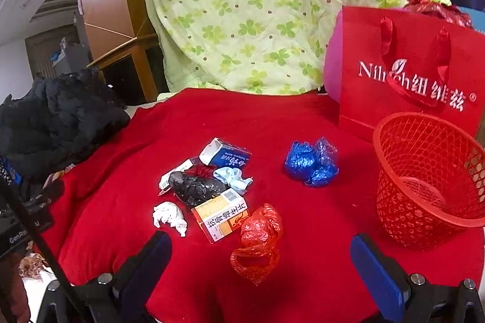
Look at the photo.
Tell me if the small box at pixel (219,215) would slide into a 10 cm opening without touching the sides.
yes

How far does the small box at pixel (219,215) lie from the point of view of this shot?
31.0 cm

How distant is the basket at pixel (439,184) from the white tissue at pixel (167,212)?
50.8 cm

